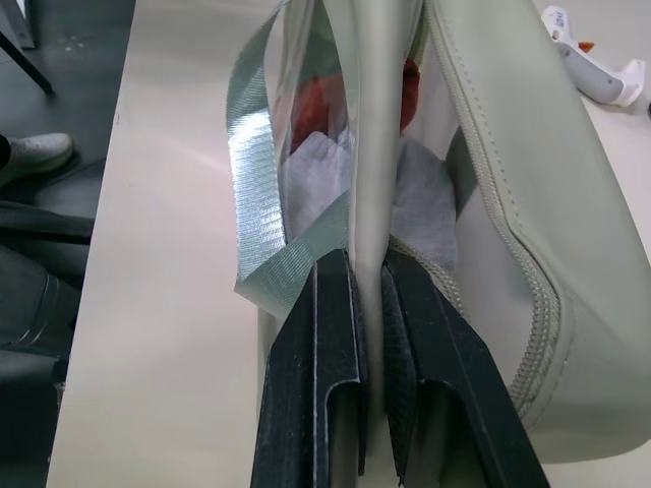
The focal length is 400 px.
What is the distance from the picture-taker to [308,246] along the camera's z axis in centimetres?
10.3

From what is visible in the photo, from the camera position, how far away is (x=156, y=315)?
0.208 metres

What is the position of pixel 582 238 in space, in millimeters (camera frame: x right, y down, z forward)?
(58, -1, 89)

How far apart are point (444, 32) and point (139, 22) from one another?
304mm

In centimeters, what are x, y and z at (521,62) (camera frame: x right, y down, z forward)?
(5.3, -4.8, 10.7)

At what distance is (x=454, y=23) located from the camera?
108 millimetres

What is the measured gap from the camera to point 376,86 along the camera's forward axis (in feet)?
0.280

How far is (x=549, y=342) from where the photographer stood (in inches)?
2.97

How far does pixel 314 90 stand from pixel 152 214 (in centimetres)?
13.1

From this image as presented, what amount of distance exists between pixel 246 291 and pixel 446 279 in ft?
0.187

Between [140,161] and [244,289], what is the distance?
0.179 m

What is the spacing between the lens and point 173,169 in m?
0.258

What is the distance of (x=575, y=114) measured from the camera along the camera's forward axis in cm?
10.4

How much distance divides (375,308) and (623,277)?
0.182 feet

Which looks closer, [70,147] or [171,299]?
[171,299]

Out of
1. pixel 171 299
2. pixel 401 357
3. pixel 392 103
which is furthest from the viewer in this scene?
pixel 171 299

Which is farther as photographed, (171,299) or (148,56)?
(148,56)

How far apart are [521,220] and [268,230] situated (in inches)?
3.16

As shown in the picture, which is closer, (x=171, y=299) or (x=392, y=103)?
(x=392, y=103)

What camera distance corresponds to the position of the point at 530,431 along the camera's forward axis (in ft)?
0.253

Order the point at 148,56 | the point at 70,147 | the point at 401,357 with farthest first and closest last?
the point at 70,147 > the point at 148,56 > the point at 401,357

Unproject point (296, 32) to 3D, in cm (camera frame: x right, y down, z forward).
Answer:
(-1.0, -8.7, 16.5)

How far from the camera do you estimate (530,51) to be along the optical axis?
109 millimetres
